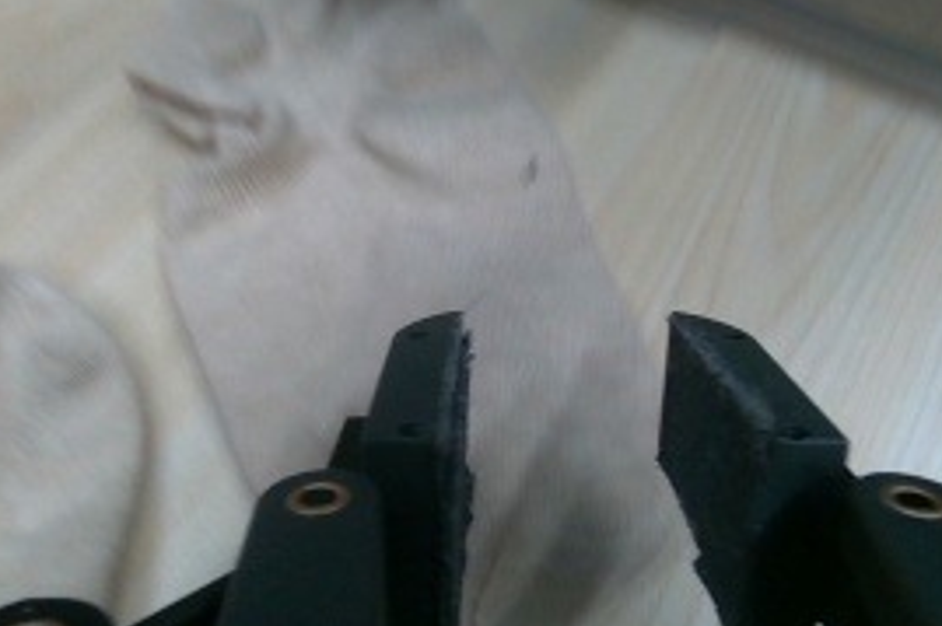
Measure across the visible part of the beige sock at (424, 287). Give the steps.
True size: about 8.4 cm
Endpoints: (209, 380), (582, 220)
Size in the image = sqrt((582 - 209)^2 + (380 - 220)^2) = 406 px
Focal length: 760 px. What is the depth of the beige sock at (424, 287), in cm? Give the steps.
Depth = focal length * true size / size in the image = 760 * 8.4 / 406 = 15.7 cm
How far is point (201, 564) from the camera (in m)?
0.131
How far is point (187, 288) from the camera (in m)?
0.156
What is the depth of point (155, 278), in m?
0.157
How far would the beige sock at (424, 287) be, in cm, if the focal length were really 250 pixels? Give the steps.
Depth = focal length * true size / size in the image = 250 * 8.4 / 406 = 5.2 cm
